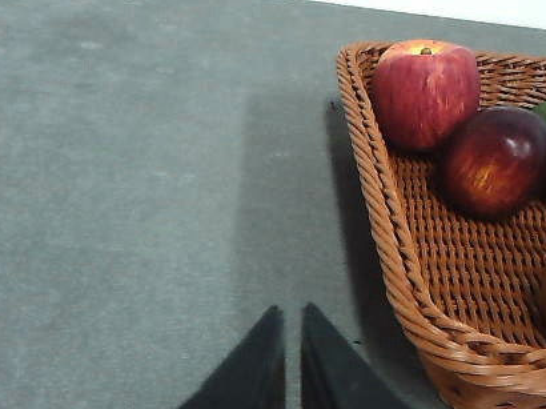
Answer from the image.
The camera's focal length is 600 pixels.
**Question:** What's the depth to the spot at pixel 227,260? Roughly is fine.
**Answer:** 13 in

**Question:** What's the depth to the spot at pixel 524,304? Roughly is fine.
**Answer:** 12 in

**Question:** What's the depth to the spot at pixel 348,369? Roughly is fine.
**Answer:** 4 in

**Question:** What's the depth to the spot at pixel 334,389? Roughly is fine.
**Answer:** 3 in

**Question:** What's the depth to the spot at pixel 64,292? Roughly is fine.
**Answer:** 11 in

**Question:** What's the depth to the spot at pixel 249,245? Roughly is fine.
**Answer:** 13 in

